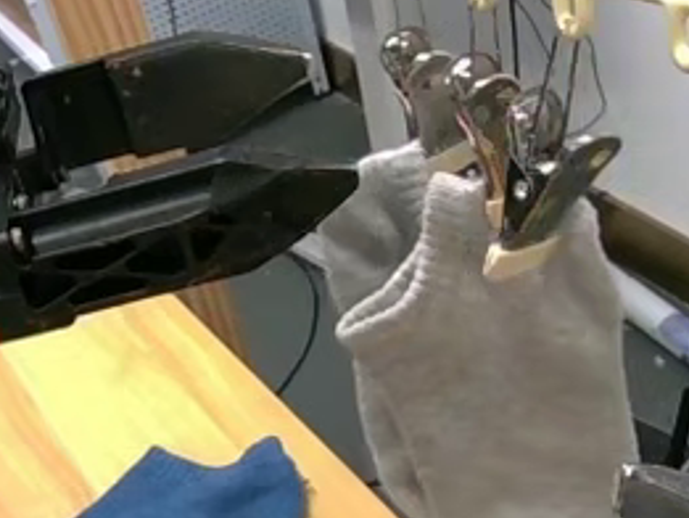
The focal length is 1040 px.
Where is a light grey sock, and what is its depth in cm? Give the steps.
Position in the image: (500, 376)
Edges: (370, 386), (622, 361)
Size in pixels = √((622 - 370)² + (386 - 361)²) = 253 px
Physical size ≈ 8.7 cm
Depth = focal length × physical size / size in pixels = 1040 × 8.7 / 253 = 35.8 cm
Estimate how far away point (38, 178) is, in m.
0.26
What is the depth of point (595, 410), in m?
0.36
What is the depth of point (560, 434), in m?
0.36
